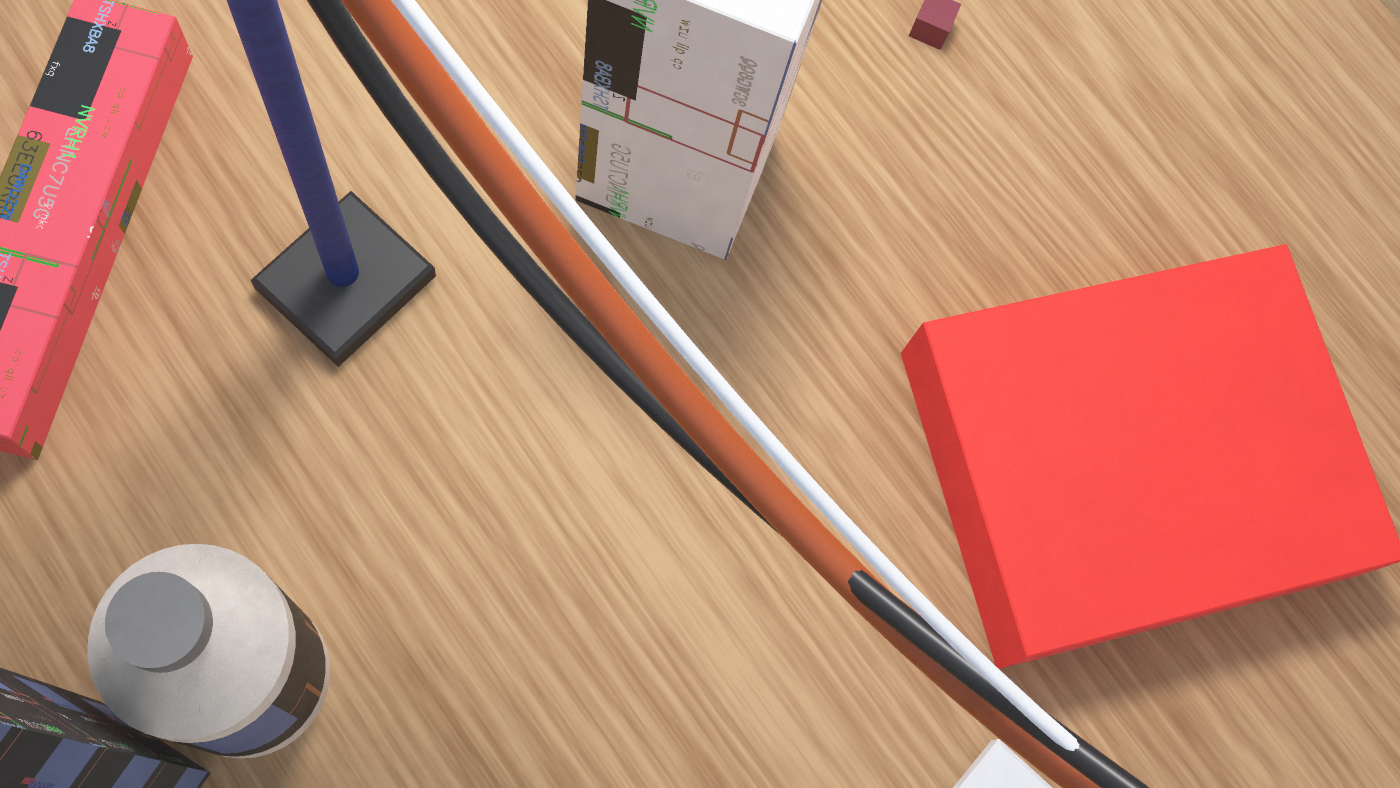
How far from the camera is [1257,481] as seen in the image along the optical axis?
64.8cm

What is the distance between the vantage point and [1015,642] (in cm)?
62.6

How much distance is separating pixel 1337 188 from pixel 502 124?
519 mm

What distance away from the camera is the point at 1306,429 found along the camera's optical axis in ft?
2.157

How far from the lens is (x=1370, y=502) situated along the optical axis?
65.1 cm

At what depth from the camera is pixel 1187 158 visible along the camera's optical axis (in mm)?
740

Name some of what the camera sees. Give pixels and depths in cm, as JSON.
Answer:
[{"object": "box", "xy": [1145, 453], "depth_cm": 64.6}]

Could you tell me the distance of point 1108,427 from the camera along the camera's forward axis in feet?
2.126

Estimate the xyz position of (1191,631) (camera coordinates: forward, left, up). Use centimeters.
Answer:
(67.2, -21.7, -10.5)

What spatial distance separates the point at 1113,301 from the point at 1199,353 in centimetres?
4.3

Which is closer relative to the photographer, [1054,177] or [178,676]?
[178,676]

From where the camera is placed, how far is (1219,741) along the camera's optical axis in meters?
0.659

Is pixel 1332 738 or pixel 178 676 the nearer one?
pixel 178 676

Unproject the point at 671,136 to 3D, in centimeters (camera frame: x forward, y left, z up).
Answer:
(60.6, 1.1, 10.3)

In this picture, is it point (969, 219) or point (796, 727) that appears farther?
point (969, 219)

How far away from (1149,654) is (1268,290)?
0.170 metres

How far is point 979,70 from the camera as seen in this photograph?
29.21 inches

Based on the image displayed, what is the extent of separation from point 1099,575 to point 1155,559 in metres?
0.026
